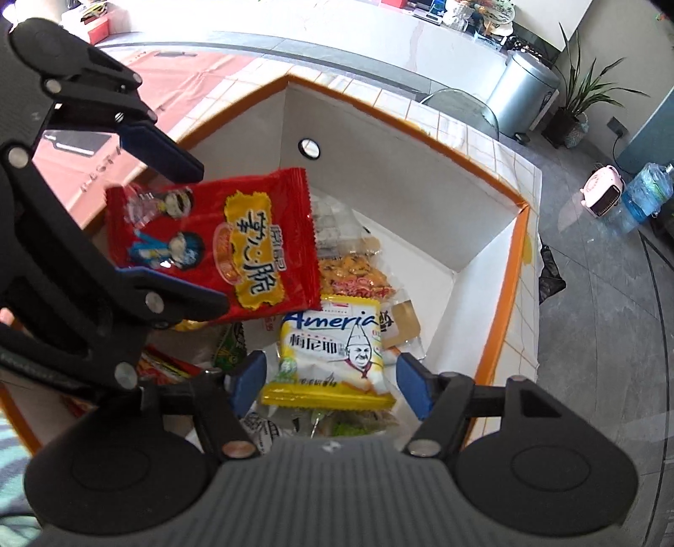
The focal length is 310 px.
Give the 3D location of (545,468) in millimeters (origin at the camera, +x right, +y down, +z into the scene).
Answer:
(40, 35, 41)

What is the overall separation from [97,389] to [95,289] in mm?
27

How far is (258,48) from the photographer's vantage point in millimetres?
1210

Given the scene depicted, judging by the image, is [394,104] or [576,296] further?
[576,296]

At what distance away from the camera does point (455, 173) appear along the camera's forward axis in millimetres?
211

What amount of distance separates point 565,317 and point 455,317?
0.910 metres

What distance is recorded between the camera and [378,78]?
1.222 m

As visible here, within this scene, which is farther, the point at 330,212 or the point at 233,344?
the point at 330,212

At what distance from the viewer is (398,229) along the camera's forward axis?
0.946ft

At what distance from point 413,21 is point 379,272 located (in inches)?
60.27

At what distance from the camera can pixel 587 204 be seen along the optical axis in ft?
3.682

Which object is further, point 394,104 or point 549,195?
point 549,195

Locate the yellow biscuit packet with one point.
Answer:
[333, 358]

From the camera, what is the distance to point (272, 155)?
27.2 centimetres

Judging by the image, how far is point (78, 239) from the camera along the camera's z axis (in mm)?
62

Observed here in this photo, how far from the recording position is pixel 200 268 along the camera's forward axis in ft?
0.506

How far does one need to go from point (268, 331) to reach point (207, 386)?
0.415 feet

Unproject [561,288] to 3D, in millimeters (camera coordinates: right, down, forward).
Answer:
(480, 10, 538)
